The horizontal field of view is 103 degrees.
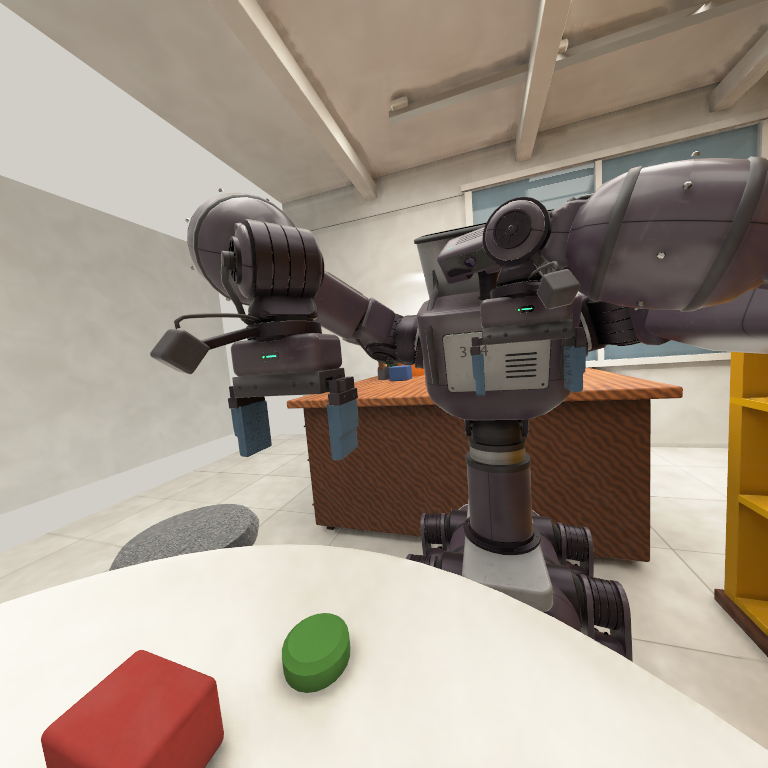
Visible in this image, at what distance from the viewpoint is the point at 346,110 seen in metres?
2.48

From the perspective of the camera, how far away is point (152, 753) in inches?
8.06

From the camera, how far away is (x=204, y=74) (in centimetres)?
207.5

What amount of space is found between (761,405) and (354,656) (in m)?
1.48

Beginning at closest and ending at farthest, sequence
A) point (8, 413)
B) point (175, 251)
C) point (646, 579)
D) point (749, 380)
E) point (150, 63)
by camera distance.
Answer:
point (749, 380), point (646, 579), point (150, 63), point (8, 413), point (175, 251)

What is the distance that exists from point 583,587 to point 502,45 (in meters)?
3.09

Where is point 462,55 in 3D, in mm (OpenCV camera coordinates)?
(543, -2274, 2092)

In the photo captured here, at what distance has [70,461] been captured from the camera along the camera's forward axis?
3089mm

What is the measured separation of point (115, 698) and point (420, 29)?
3.02m

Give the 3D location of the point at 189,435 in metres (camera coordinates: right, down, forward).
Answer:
(-2.794, 0.740, 4.340)

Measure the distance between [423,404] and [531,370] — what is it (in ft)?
3.23

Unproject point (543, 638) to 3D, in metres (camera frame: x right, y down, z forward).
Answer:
(0.170, 0.271, 0.322)

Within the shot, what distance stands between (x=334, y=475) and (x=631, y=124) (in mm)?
3917

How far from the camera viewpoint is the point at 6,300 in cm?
272.4

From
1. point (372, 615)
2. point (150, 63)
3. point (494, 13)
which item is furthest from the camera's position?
point (150, 63)

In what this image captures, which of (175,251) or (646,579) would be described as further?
(175,251)

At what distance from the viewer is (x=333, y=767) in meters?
0.23

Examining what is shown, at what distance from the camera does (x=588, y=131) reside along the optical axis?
2.80 m

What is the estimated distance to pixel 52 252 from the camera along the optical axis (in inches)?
119.48

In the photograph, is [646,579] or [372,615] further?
[646,579]

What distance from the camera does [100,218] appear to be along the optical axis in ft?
11.28

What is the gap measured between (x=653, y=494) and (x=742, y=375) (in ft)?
4.63
